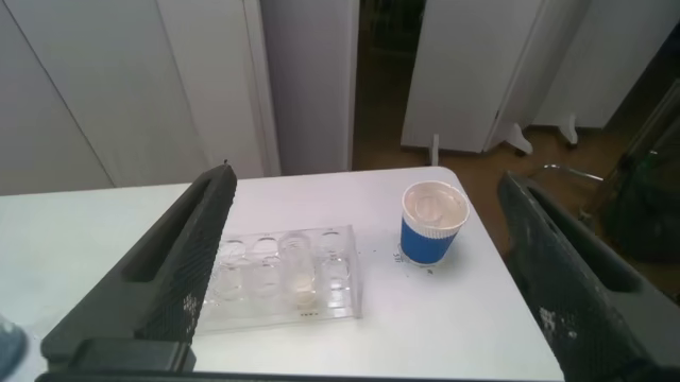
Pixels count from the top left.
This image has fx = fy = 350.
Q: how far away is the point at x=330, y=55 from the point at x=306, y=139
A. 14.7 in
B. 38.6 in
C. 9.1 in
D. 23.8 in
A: A
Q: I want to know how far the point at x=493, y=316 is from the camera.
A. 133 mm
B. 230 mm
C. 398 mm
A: C
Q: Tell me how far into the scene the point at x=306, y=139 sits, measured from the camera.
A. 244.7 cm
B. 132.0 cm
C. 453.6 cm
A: B
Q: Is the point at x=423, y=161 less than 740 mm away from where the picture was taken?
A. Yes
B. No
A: B
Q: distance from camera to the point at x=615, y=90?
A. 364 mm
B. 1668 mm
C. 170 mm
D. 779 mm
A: B
